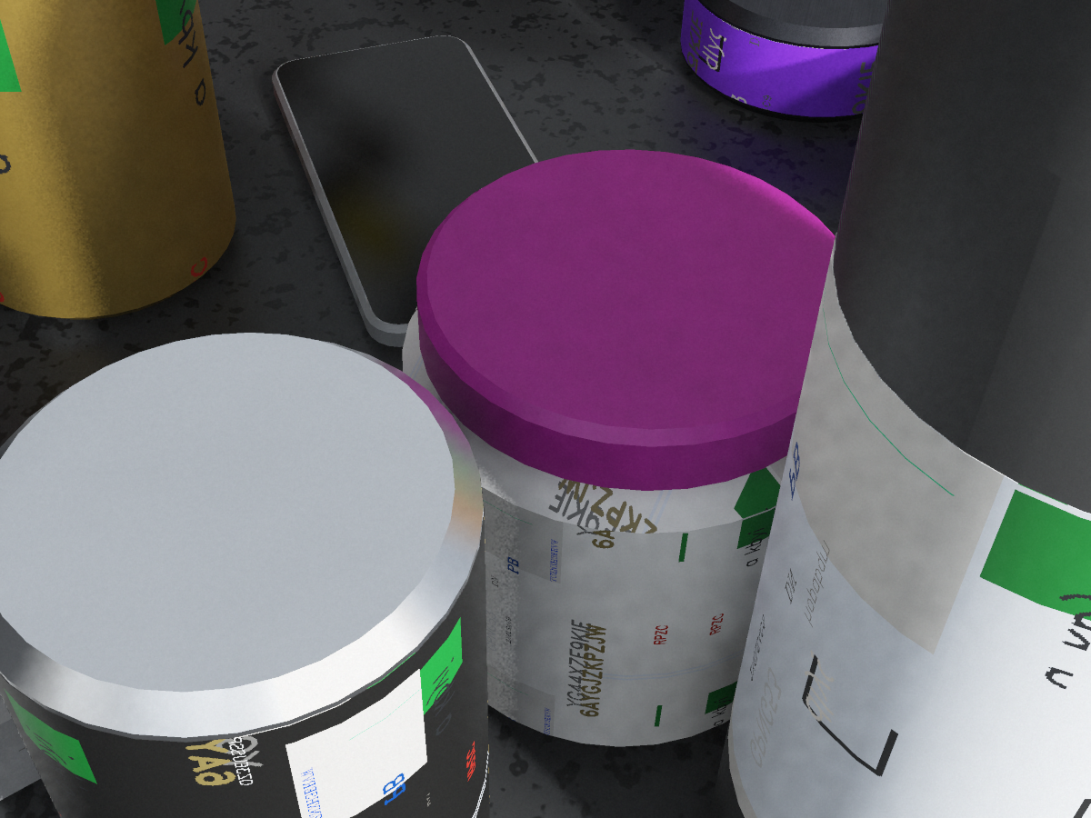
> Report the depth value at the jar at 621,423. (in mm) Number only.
223
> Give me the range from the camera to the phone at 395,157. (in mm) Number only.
421
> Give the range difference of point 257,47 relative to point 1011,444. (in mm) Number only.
338
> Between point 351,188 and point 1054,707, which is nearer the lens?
point 1054,707
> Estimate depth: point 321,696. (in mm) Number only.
174
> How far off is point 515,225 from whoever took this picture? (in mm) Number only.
259
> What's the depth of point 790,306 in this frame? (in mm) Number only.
244
